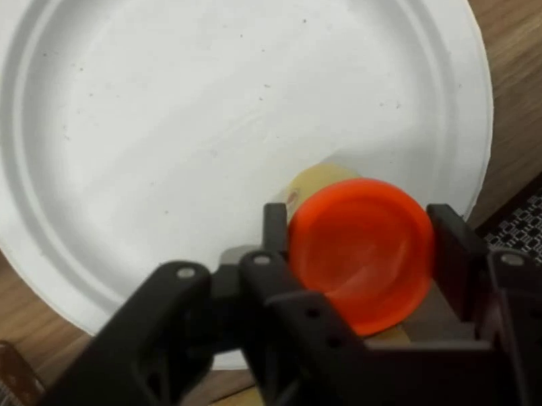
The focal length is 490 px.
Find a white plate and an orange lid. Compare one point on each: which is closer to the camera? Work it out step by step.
White plate: at (204, 54), depth: about 21.4 cm
Orange lid: at (360, 231), depth: about 15.4 cm
Comparison: 15.4 < 21.4
Closer: orange lid
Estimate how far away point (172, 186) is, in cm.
22.8
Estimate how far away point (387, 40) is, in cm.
21.5
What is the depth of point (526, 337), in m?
0.090
